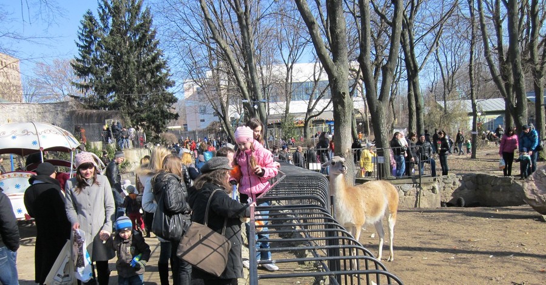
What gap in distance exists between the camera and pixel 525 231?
7.39 meters

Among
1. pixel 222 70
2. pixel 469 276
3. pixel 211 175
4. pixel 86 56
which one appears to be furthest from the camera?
pixel 86 56

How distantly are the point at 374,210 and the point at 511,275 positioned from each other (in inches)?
79.9

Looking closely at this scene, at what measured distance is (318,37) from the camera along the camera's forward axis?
30.3ft

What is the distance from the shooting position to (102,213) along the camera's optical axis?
4.40m

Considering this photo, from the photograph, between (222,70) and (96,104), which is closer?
(222,70)

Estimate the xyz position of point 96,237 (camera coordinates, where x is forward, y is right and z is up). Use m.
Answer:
(4.31, -1.98, -1.06)

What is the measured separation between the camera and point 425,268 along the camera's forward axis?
18.3 feet

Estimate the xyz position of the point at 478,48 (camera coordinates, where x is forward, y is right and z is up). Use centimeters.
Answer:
(3253, 1741, 797)

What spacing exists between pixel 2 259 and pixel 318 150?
11.2 metres

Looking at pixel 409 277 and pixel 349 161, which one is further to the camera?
pixel 349 161

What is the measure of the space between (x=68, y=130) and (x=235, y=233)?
2980 cm

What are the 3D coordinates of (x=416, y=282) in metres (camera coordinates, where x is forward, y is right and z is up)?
(5.08, 1.89, -1.85)

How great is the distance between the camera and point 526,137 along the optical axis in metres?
12.5

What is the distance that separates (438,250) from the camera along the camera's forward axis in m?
6.47

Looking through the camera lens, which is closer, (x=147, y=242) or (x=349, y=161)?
(x=147, y=242)

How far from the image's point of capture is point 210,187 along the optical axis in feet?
10.8

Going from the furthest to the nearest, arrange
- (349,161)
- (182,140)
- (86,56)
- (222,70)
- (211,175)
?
1. (182,140)
2. (86,56)
3. (222,70)
4. (349,161)
5. (211,175)

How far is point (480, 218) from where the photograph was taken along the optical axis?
348 inches

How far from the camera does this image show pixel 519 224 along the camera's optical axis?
26.4 ft

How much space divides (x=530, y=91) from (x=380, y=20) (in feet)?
133

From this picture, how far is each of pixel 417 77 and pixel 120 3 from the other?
2499cm

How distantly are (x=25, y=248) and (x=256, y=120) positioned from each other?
17.2ft
